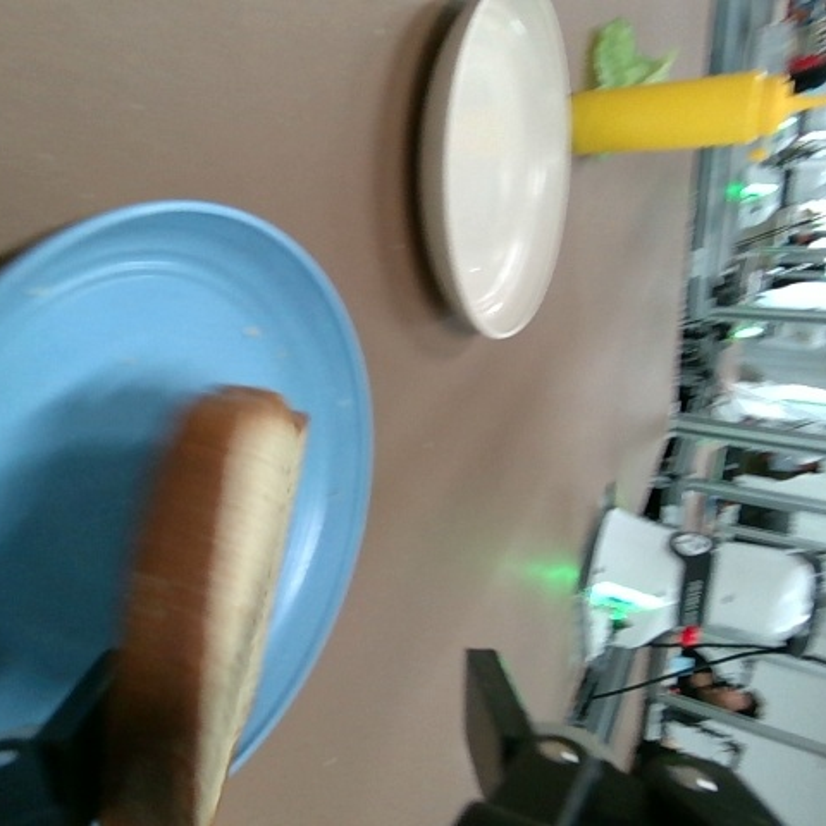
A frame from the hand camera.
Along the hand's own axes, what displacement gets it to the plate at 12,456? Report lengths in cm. 8 cm left, 5 cm up, 1 cm forward
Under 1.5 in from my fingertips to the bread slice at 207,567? Nope
